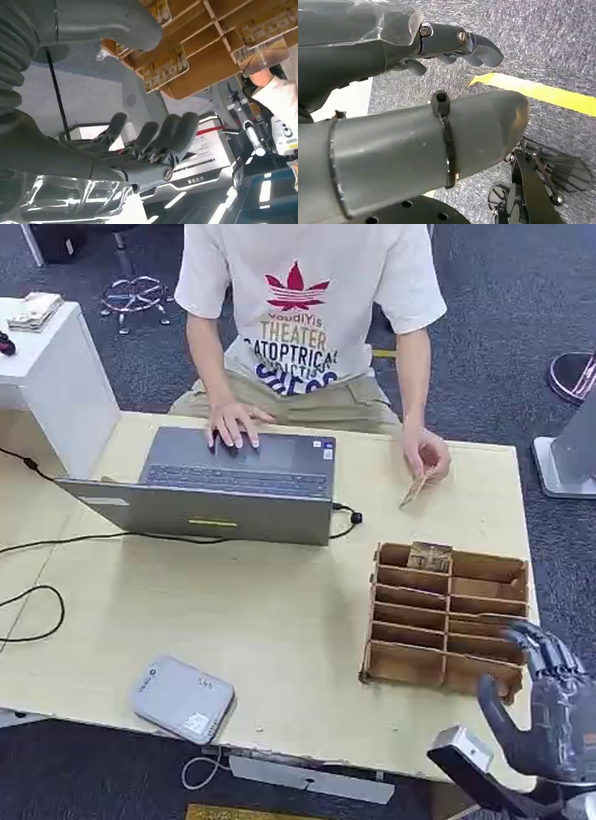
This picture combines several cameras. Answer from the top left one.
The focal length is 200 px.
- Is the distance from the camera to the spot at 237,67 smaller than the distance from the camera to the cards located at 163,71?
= no
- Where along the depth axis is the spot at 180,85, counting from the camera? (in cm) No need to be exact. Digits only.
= 29
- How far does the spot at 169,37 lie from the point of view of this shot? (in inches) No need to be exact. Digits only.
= 9
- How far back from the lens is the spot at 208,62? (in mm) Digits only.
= 273
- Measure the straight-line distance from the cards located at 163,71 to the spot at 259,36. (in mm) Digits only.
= 99
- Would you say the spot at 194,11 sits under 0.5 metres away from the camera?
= yes
